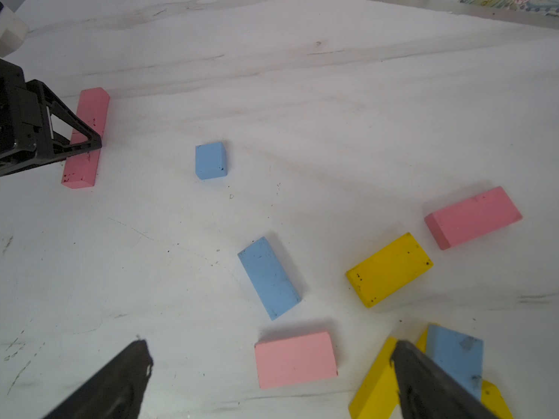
**Question:** The blue block near x=278, y=293, left or right of the fingertips, and how much in m?
**Answer:** Right by 0.007 m.

**Question:** The pink block near x=292, y=360, left or right of the fingertips, and how much in m?
**Answer:** Right by 0.018 m.

**Question:** The yellow block near x=397, y=264, left or right of the fingertips, and how much?
a) right by 0.103 m
b) left by 0.103 m
**Answer:** a

**Question:** In the robot's wrist image, does the tool tip move up or down to aim at the pink block near x=292, y=360?
a) up
b) down
**Answer:** b

**Question:** Could you estimate how far the blue block near x=278, y=293 is from the camera?
a) 0.413 m
b) 0.209 m
**Answer:** b

**Question:** How far does the arm still need to advance before the fingertips are even with the yellow block near x=397, y=264?
a) 0.177 m
b) 0.102 m
**Answer:** b

